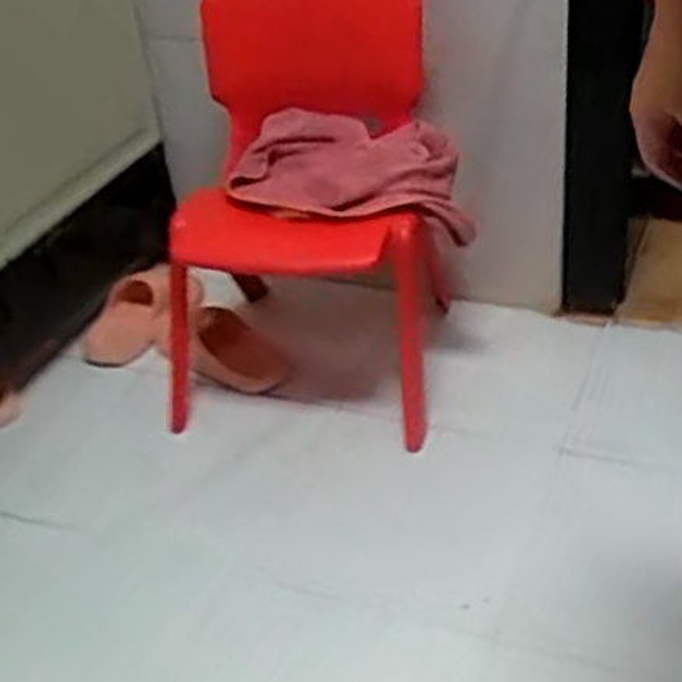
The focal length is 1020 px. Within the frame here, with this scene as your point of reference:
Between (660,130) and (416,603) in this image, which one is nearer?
(660,130)

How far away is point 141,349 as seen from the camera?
149.8cm

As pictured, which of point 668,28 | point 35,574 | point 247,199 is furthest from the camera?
point 247,199

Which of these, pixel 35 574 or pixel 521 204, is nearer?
pixel 35 574

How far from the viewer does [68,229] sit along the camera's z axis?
1.354 metres

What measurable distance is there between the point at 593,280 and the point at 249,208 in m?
0.530

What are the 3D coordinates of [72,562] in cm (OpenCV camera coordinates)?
(-29.9, 24.7, 115.2)

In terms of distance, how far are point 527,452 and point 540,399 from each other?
85mm

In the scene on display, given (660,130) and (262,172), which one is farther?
(262,172)

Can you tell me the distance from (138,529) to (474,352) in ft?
1.593

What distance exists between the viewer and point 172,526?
1.210 meters

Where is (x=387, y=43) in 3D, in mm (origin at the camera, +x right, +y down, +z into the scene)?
(61, -393, 1330)

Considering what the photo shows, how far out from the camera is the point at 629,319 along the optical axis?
144.2 cm

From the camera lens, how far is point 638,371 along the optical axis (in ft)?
4.508

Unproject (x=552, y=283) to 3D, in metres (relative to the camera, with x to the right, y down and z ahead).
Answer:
(0.299, -0.080, 1.420)

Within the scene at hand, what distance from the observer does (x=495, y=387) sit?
4.331 feet

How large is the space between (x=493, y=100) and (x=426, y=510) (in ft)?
1.752

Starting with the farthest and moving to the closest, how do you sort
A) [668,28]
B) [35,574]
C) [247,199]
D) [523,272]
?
[523,272] → [247,199] → [35,574] → [668,28]

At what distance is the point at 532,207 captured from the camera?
1371mm

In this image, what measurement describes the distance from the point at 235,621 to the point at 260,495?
0.173 metres

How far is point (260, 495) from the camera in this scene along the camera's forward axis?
1243 mm

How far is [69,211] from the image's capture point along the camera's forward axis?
134.5 centimetres

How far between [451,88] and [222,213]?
330 mm
